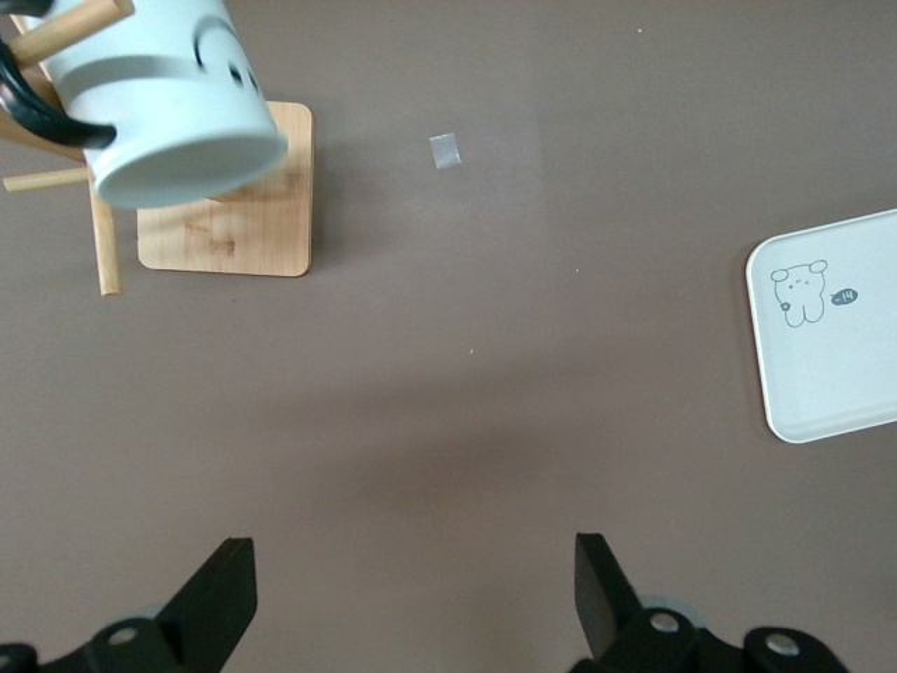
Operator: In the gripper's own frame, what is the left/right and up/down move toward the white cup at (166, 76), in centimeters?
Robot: To line the gripper up with the white cup at (166, 76) in its own frame, it should move 10.7 centimeters left and 16.6 centimeters up.
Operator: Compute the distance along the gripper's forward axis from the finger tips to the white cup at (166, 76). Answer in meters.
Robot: Looks like 0.071 meters.
